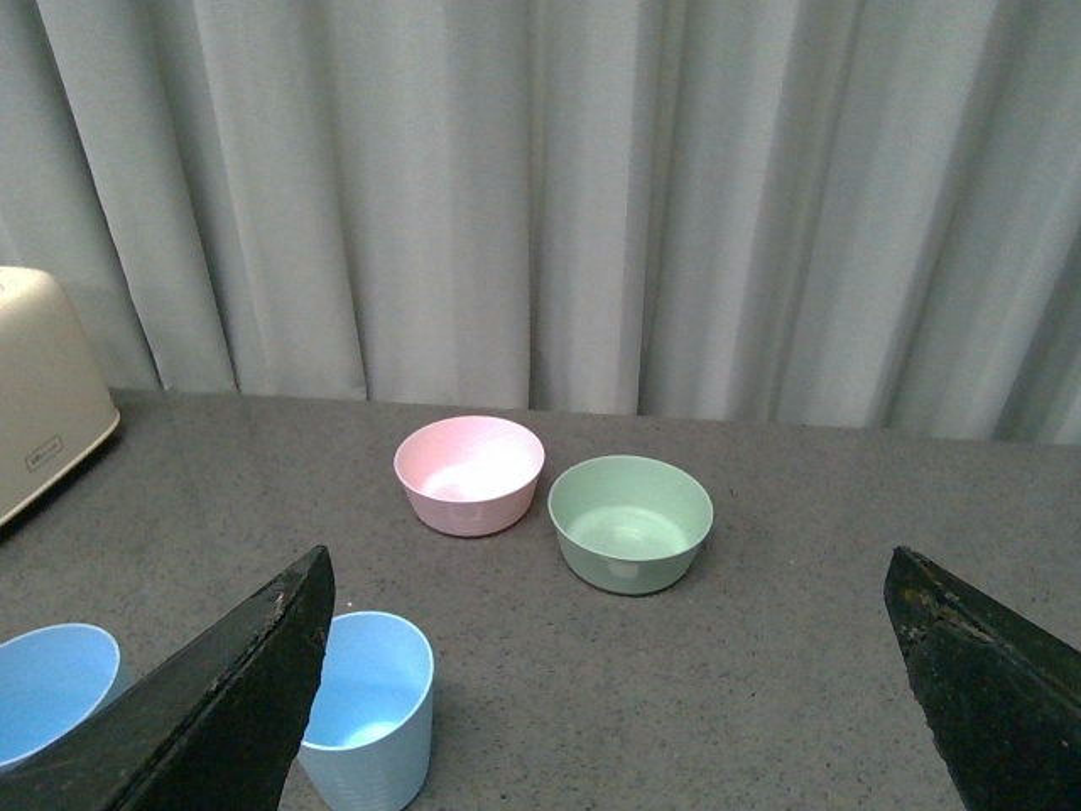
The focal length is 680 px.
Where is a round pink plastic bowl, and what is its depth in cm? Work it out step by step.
Position in the image: (467, 472)
Opposite edges: (399, 476), (537, 476)
Size in the image = 537 - 399 = 138 px
Real size: about 11.1 cm
Depth = focal length * real size / size in the image = 680 * 11.1 / 138 = 54.7 cm
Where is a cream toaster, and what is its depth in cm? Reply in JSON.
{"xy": [58, 413], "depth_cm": 56.0}
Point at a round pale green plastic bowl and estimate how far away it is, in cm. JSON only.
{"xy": [632, 516], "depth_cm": 53.6}
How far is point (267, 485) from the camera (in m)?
0.577
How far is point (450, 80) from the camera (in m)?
0.532
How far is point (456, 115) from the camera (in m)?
0.547
